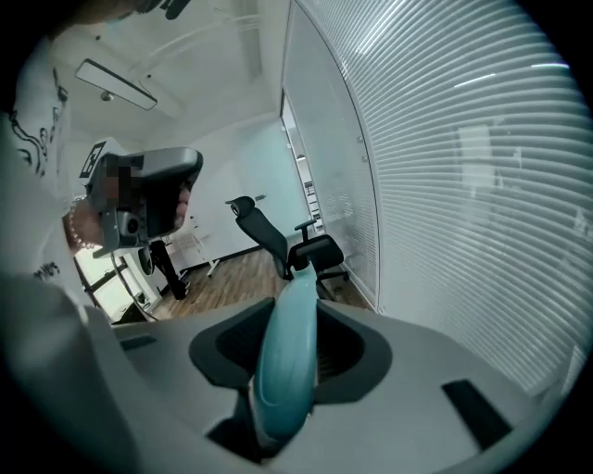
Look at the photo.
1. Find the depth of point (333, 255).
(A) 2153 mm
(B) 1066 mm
B
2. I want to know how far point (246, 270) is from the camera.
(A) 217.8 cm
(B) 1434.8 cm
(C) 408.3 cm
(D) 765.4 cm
A
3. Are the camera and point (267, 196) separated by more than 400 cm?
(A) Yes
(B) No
B
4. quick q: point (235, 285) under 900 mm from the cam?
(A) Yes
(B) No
B
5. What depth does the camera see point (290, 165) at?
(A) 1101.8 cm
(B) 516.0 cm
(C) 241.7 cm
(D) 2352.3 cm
C
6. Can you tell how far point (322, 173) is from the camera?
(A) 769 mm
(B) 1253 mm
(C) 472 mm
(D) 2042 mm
B
